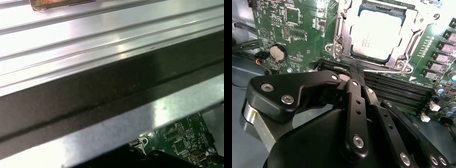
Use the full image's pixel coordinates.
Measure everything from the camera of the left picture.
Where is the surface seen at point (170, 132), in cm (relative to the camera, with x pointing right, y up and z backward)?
(8.1, -6.4, -18.8)

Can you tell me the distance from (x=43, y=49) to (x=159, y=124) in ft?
0.687

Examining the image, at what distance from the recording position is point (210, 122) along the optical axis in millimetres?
216

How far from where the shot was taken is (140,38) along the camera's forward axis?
0.226 metres

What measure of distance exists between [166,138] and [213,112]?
0.101m

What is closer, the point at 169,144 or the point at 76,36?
the point at 169,144

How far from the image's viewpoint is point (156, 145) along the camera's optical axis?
0.597ft

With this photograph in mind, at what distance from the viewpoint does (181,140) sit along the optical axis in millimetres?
189

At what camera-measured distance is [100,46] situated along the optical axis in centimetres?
21.5

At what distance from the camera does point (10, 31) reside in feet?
0.644

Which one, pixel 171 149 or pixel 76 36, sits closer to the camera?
pixel 171 149

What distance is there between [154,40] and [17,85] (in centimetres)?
21.6

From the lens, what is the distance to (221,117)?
0.221 meters

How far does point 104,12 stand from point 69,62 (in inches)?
4.09

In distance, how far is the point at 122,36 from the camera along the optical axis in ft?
0.735

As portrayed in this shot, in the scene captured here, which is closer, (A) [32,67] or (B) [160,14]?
(A) [32,67]

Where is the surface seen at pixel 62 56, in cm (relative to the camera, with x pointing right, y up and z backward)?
(-7.1, 4.2, -20.3)
